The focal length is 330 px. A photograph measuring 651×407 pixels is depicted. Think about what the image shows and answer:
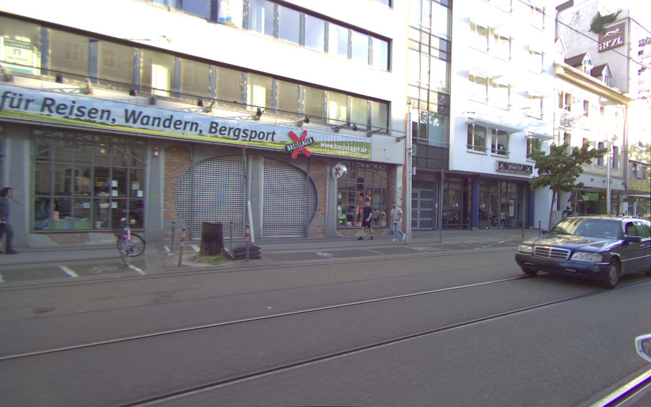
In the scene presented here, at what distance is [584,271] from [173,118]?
41.7 feet

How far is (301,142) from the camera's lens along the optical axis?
14.4 metres

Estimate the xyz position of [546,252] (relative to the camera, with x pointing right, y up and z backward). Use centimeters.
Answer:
(489, -101, -746)

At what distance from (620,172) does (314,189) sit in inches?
1299

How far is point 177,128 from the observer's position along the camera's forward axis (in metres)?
12.0

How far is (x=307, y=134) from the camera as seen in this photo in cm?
1463

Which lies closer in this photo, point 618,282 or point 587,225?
point 618,282

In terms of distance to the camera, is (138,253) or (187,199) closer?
(138,253)

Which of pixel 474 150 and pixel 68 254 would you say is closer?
pixel 68 254

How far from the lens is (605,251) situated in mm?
6857

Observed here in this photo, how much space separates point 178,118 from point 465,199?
18460mm

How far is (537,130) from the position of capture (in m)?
24.4

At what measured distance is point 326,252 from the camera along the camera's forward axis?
10.6 metres

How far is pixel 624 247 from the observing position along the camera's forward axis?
23.3 ft

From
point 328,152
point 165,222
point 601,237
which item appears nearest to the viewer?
point 601,237

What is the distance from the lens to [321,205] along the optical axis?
51.7 feet

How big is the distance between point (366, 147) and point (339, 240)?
5.08 m

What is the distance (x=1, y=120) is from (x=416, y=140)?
17121 millimetres

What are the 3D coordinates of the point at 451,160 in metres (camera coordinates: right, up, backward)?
(7.31, 2.57, -19.74)

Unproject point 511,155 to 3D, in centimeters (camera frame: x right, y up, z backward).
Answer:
(1258, 332, -2286)

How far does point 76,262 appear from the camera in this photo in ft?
26.5

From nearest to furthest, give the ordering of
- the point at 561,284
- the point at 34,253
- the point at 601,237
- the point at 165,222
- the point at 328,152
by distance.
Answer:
the point at 561,284 < the point at 601,237 < the point at 34,253 < the point at 165,222 < the point at 328,152

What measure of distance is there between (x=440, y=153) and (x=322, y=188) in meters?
8.17
